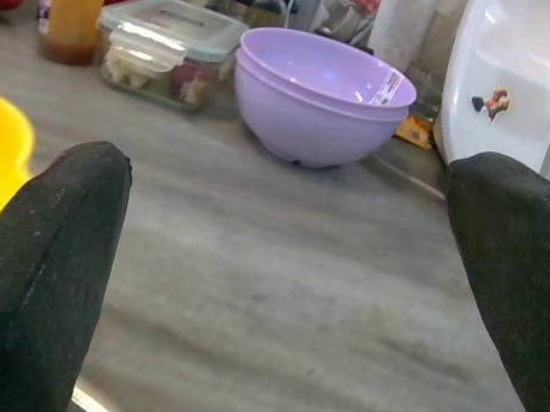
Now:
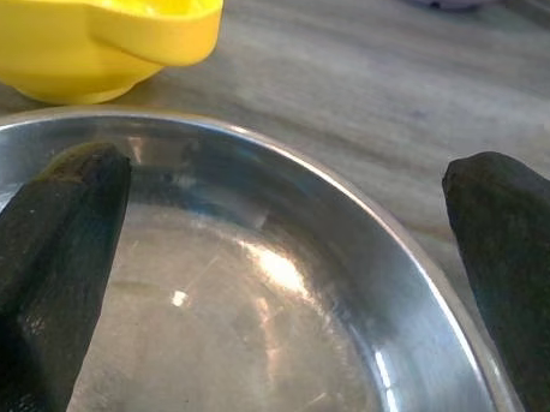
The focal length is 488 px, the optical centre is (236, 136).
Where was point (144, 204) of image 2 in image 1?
out of view
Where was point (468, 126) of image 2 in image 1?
[307, 310]
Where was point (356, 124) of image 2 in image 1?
[190, 312]
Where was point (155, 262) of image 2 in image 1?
out of view
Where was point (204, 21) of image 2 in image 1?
out of view
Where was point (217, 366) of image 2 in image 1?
out of view
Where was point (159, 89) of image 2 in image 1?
out of view
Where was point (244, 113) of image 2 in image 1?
hidden
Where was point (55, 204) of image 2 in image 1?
on the gripper
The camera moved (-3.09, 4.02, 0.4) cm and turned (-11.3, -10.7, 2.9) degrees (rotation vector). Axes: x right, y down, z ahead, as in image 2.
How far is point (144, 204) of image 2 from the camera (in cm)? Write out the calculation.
Same point in image 1: out of view, so can't triangulate
Estimated depth ≈ 16.0 cm
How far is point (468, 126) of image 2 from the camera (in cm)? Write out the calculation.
Same point in image 1: (307, 310)
Lens distortion: small
Corrected for the turn = (307, 310) rotated by (11.3, 10.7, -2.9) degrees = (405, 207)
Shift in y = 207 − 126 = 81 px
Pixels from centre = 207 − 136 = 71 px
Depth = (focal length × move down − pixels from centre × move ahead) / shift = (488 × 4.02 − 71 × 0.4) / 81 = (1961.76 − 28.4) / 81 = 1933.36 / 81 = 23.9 cm
